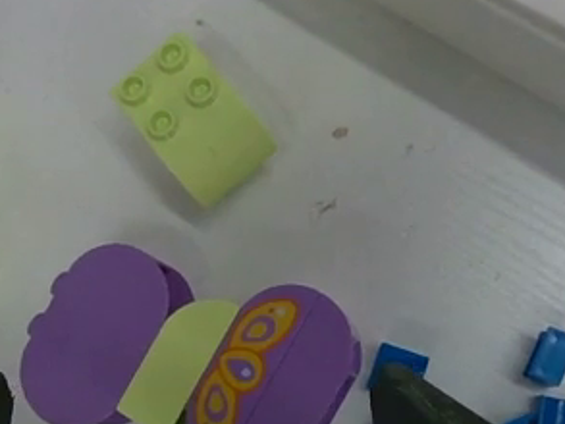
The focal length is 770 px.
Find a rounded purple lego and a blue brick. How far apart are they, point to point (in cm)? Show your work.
Rounded purple lego: at (282, 371), depth ≈ 22.6 cm
Blue brick: at (548, 365), depth ≈ 22.5 cm
Offset across the image ≈ 7.9 cm
Depth offset = 22.6 - 22.5 = 0.1 cm
Distance = sqrt(offset across the image^2 + depth offset^2) = sqrt(7.9^2 + 0.1^2) = 7.9 cm
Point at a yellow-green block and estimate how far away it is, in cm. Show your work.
Location: (193, 116)
Edges: (146, 62), (244, 181)
Size in pixels = sqrt((244 - 146)^2 + (181 - 62)^2) = 154 px
Actual size ≈ 5.0 cm
Depth = focal length * actual size / size in pixels = 770 * 5.0 / 154 = 25.0 cm
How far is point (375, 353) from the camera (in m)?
0.25
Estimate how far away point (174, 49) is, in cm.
24.3
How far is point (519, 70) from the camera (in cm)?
23.7
